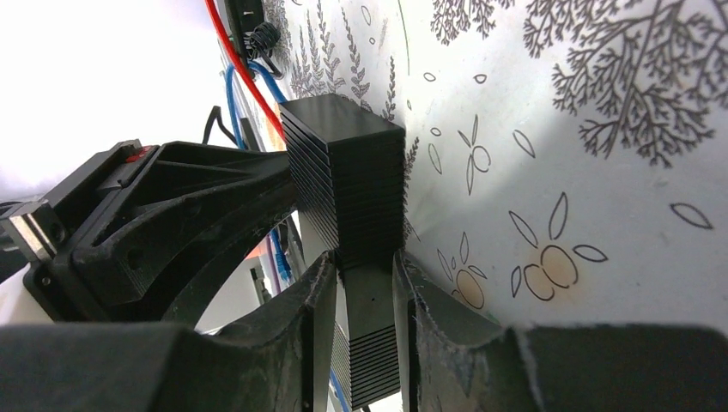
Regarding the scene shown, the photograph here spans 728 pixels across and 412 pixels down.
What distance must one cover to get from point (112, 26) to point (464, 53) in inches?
25.33

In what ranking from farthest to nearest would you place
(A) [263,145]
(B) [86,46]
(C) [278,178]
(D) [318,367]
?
1. (B) [86,46]
2. (A) [263,145]
3. (C) [278,178]
4. (D) [318,367]

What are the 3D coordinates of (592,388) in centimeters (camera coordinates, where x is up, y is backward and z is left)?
(-1.5, -3.0, -1.9)

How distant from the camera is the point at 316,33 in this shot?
0.593ft

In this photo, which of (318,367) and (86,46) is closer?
(318,367)

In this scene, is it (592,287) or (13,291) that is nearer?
(592,287)

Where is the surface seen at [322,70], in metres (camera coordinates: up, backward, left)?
(0.070, -0.187, 0.023)

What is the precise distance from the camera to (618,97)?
0.197ft

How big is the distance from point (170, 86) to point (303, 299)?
2.237 feet

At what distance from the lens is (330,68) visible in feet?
0.576

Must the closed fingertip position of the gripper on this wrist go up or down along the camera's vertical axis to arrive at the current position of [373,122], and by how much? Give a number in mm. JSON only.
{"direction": "up", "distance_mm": 50}

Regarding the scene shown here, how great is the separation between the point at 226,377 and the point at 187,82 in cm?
72.4

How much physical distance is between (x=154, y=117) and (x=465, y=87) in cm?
72.2

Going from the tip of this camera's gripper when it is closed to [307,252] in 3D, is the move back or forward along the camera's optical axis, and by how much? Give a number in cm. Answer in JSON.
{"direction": "forward", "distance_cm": 4.7}

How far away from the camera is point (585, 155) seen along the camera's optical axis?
68 millimetres

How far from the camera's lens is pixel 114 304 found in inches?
5.01

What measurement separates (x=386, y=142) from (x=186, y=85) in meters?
0.654

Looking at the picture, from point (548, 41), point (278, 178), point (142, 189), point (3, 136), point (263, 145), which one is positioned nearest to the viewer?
point (548, 41)

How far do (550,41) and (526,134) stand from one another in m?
0.018

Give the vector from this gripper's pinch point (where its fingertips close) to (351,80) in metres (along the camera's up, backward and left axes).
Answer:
(0.073, -0.007, 0.006)

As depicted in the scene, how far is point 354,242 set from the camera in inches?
5.41

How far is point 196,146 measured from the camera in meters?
0.200

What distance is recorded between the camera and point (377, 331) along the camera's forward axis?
164 mm

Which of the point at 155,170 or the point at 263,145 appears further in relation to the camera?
the point at 263,145

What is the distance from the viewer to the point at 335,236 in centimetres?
13.8

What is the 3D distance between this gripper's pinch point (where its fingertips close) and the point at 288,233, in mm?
265

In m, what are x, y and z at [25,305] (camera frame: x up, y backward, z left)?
(-0.030, -0.113, 0.106)
